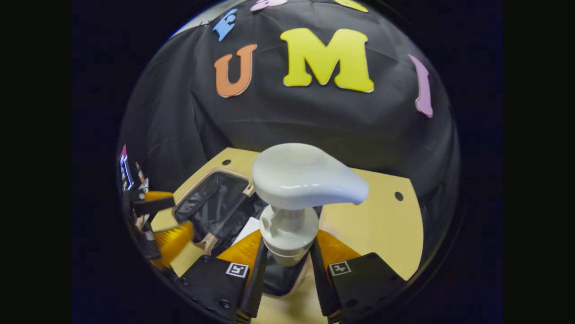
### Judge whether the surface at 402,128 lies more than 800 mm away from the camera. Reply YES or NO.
NO

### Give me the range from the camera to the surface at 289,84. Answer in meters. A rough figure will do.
~0.47 m

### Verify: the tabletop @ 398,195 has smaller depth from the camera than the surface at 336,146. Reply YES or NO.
YES

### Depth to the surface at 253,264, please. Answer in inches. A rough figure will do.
~3 in

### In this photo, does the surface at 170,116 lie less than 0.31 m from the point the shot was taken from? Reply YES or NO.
NO

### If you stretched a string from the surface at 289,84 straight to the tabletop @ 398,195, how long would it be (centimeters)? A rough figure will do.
~62 cm

